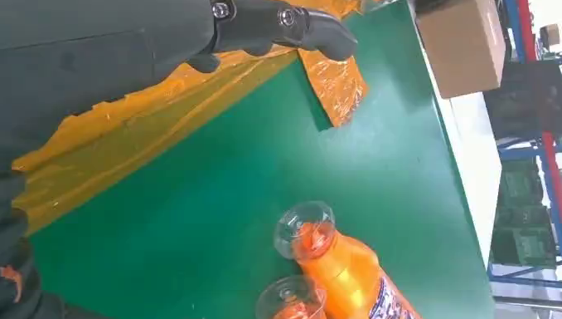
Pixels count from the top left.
Can you tell how much farther the camera is from the surface at [515, 263] than from the surface at [168, 193] (cm)? -> 218.4 centimeters
Can you tell how much farther the camera is from the surface at [190, 113] than from the surface at [128, 104] (cm)? -> 4.4 centimeters
Check whether the distance from the camera to the surface at [117, 148] exceeds 14 centimeters. Answer yes or no. -> yes
Let me know the depth of the surface at [101, 248]. In cm, please. -> 22.0 centimeters
Camera distance of the surface at [167, 277] (cm)? -> 25.2 centimeters
In three-dimensional space, how far apart are the surface at [190, 113] and the surface at [515, 263] (cm)? -> 283.5 centimeters
